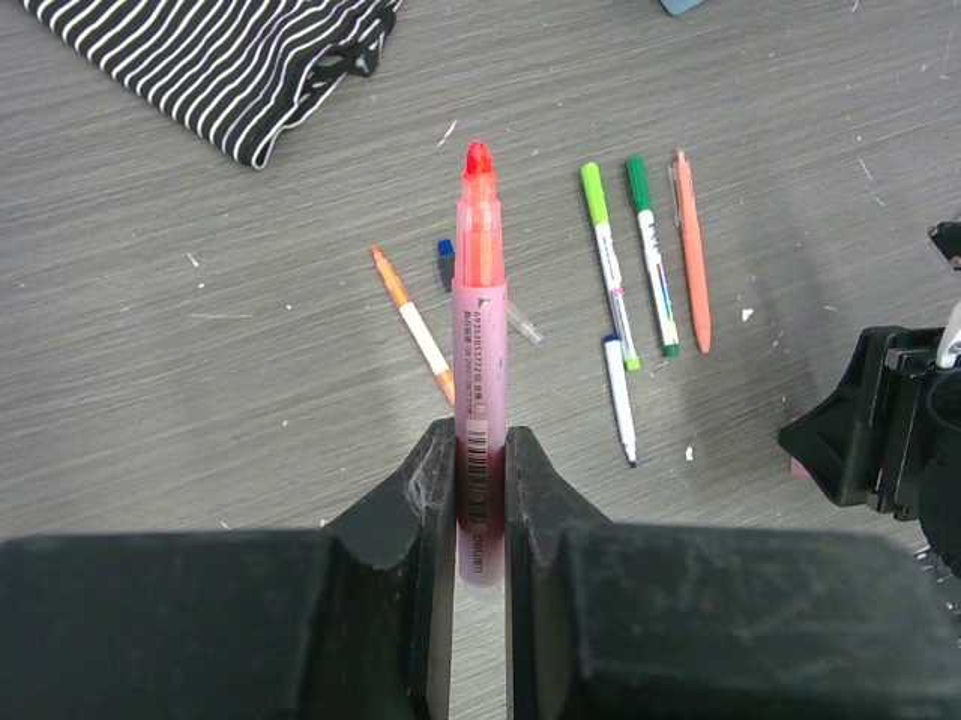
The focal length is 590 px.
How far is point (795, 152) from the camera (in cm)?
42.9
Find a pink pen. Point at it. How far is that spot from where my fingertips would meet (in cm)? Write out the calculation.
Where the fingertips would meet: at (472, 429), depth ≈ 14.9 cm
Pink pen: at (481, 300), depth ≈ 11.1 cm
Ahead = object depth - fingertip depth = 11.1 - 14.9 = -3.8 cm
Right of the fingertips ≈ 0.2 cm
Down from the fingertips ≈ -2.9 cm
Straight-line distance = √(ahead² + right² + down²) = √((-3.8)² + 0.2² + (-2.9)²) = 4.8 cm
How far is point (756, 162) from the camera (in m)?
0.424
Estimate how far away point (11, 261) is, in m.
0.355
